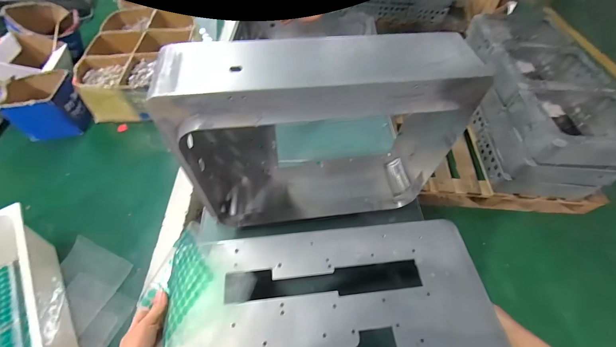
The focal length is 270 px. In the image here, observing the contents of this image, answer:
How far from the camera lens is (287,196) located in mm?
638

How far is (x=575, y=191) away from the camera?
130.2 centimetres

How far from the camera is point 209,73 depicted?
371 mm

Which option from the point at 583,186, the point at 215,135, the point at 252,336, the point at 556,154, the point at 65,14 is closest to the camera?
the point at 252,336

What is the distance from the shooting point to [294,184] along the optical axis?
646 mm

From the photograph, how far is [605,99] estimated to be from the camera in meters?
1.253

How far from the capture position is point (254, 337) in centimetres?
36.4

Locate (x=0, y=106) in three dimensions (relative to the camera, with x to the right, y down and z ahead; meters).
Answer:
(-0.709, -0.155, 0.628)

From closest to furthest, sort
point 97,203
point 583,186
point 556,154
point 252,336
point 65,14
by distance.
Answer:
point 252,336
point 97,203
point 65,14
point 556,154
point 583,186

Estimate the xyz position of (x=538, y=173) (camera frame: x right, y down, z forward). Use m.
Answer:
(1.015, 0.001, 1.195)

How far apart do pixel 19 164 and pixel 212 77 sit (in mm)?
705

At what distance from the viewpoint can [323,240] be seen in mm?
441

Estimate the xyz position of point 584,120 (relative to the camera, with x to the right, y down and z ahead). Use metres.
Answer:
(1.308, -0.250, 1.286)

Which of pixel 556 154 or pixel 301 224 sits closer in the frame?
pixel 301 224

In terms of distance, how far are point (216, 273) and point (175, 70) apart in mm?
288

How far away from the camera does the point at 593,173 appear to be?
46.57 inches

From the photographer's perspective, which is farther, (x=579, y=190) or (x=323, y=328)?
(x=579, y=190)

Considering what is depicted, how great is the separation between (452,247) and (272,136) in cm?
38.5

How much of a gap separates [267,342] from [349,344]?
0.109 m

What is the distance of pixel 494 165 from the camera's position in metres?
1.353

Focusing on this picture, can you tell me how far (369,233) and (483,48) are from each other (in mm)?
1589

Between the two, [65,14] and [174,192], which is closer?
[174,192]

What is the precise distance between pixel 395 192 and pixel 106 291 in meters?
0.626
